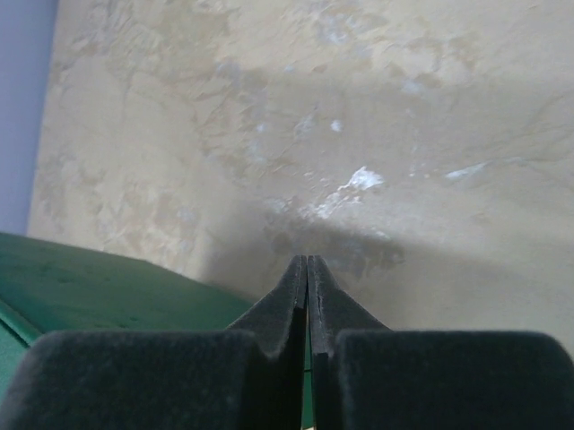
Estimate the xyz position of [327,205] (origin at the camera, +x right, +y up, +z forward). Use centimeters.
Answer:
(3.2, 0.7, 29.8)

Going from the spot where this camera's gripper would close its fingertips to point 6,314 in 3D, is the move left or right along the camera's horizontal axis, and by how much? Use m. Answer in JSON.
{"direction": "left", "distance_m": 0.091}

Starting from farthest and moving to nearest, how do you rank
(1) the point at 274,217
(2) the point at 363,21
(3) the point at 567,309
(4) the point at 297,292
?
(1) the point at 274,217
(2) the point at 363,21
(3) the point at 567,309
(4) the point at 297,292

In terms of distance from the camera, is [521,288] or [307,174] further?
[307,174]

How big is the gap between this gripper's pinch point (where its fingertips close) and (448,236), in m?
0.133

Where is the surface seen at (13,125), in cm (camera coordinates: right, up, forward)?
(-42.6, 13.9, 63.1)

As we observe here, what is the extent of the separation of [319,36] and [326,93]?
0.047 m

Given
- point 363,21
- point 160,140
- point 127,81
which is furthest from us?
point 127,81

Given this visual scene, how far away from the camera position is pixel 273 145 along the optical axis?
0.332 metres

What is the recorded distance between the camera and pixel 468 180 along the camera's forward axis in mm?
236

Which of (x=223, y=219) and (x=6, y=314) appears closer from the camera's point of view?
(x=6, y=314)

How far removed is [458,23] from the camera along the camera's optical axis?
240 millimetres

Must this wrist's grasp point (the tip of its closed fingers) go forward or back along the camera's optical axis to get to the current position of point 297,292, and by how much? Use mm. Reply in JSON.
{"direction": "back", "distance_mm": 47}

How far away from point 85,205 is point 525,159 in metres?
0.508

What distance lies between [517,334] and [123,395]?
33 millimetres

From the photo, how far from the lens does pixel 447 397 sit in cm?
3.0

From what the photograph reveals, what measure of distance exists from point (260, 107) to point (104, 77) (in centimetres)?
27.2

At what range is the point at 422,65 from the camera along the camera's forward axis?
10.01 inches

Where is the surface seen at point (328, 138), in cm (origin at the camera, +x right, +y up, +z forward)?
(3.2, 5.9, 29.9)

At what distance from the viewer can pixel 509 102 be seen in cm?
22.2

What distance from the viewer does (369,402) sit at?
0.030 m

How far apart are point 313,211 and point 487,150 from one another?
0.434ft

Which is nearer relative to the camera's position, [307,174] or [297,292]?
[297,292]

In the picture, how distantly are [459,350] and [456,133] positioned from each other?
9.33 inches

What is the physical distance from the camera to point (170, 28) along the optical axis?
42.1 cm

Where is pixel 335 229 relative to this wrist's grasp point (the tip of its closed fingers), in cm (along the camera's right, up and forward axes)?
(2.9, 0.6, 14.4)

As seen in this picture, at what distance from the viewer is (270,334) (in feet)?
0.245
